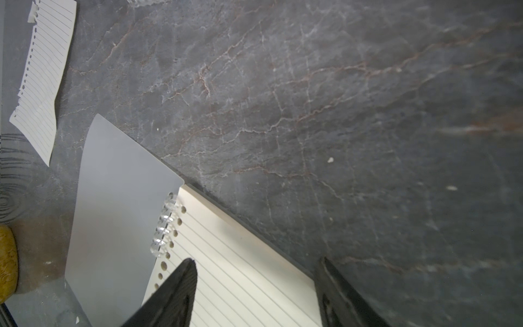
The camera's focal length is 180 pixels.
Horizontally, the lined page located at [39, 107] is offset from the gripper to the left.
The vertical component of the lined page located at [39, 107]'s offset from the gripper axis, in the wrist image, is 35mm up.
